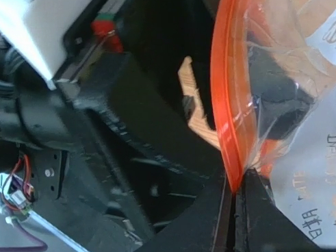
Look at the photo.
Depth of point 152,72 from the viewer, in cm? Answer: 17.7 cm
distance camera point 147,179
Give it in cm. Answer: 16.9 cm
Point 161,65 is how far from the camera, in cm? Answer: 18.3 cm
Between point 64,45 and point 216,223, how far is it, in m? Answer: 0.083 m
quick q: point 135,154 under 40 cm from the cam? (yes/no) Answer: yes
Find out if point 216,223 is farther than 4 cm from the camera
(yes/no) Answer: yes
